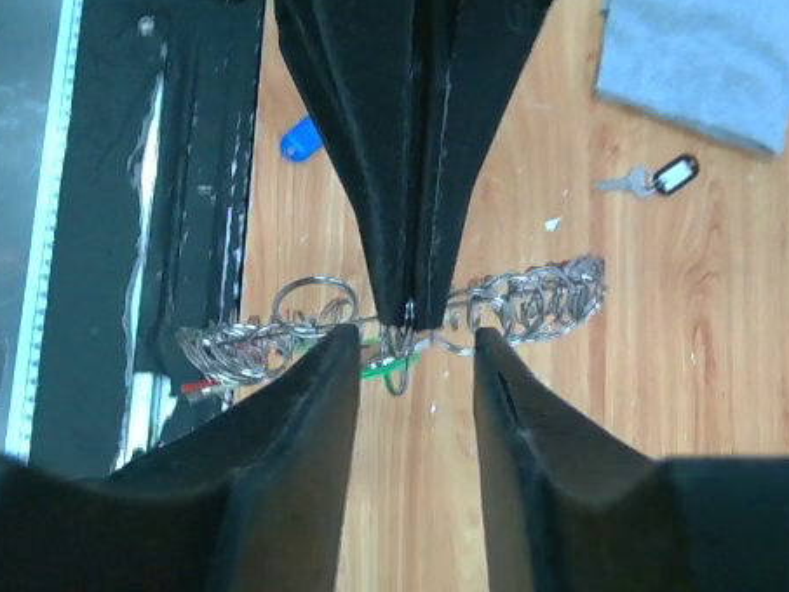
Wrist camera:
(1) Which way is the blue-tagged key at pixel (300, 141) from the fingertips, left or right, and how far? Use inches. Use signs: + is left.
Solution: 3.7
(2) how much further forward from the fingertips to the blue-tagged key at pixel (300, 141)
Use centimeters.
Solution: 28.7
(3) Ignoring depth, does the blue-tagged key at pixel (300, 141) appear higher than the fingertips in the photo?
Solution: yes
